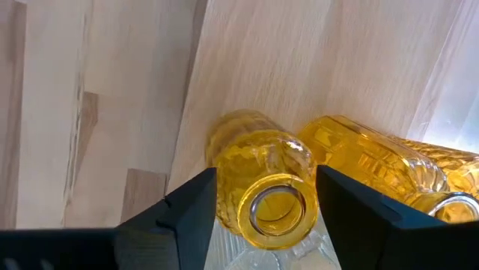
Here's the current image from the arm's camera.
The range from the camera to the yellow vase at column 262, row 160 is 109 mm.
The gripper-frame vertical offset from the gripper line to the yellow vase at column 262, row 160 comes out to 7 mm up.
The lateral offset of the yellow vase at column 262, row 160 from the gripper fingertips is 2 mm to the left.
